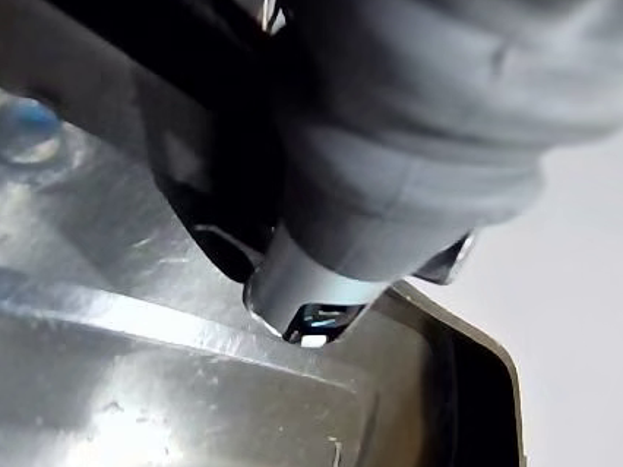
Where along the depth axis is the point at x=202, y=431, counting from the camera (inches)? Roughly is fine.
6 inches
From the camera, how far is the point at x=84, y=289 (inches)? Roughly is fine.
4 inches
How far does the point at x=0, y=302 lie from the point of view of this shot (inches)? Roughly is fine.
4 inches
